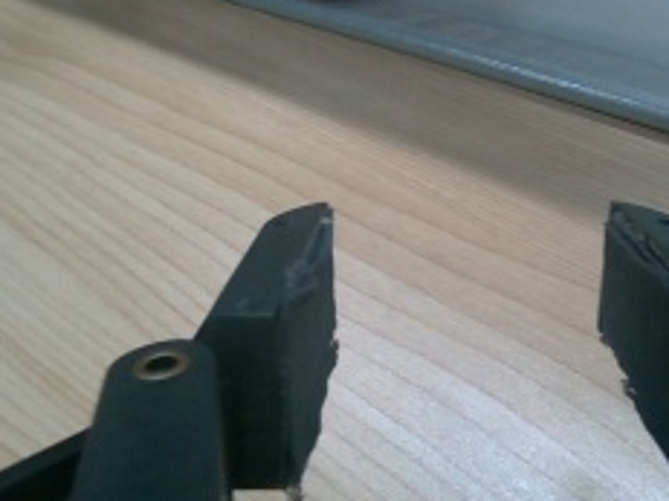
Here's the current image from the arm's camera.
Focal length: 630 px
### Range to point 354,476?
153 mm

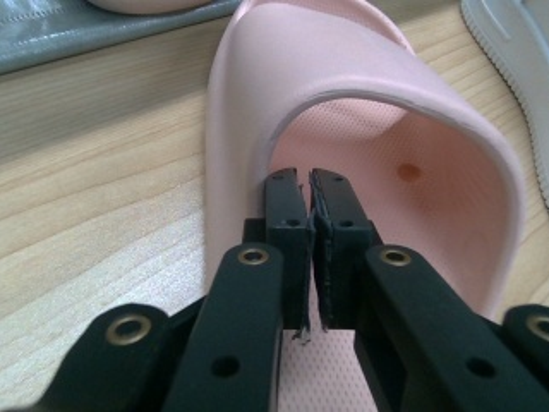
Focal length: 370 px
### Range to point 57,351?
120 mm

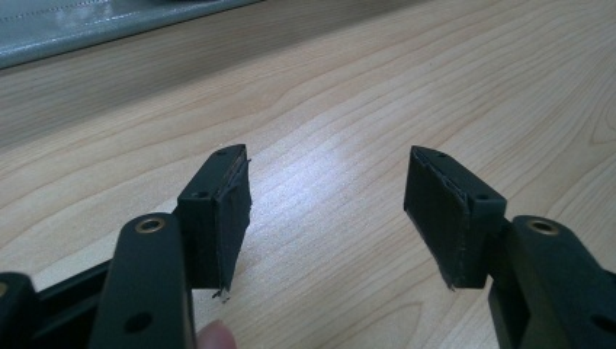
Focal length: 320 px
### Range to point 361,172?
165 mm

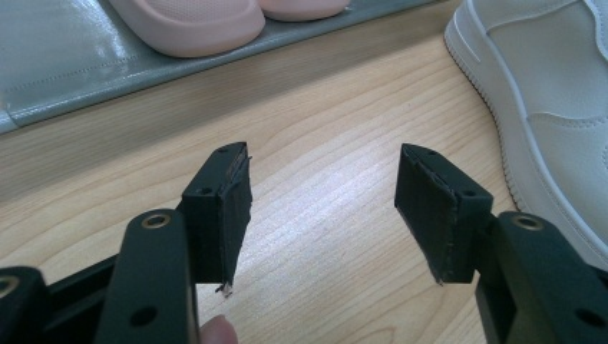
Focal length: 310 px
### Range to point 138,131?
184 mm

